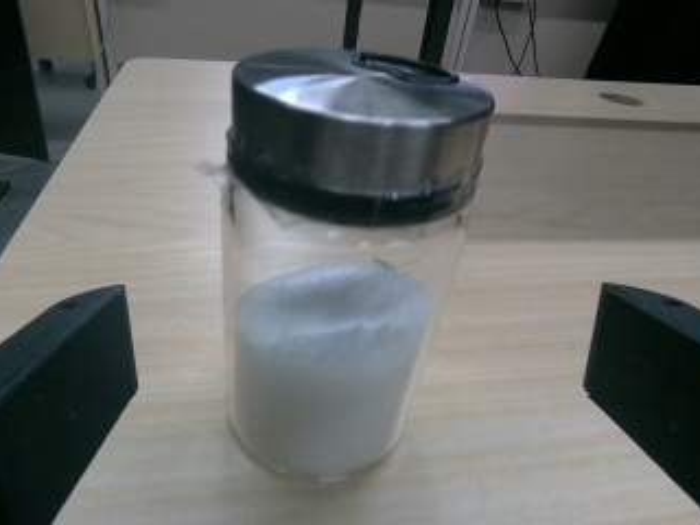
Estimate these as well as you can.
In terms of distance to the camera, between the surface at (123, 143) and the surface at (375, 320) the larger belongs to the surface at (123, 143).
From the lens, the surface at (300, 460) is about 5.8in away.
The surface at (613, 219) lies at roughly 14.1in from the camera.
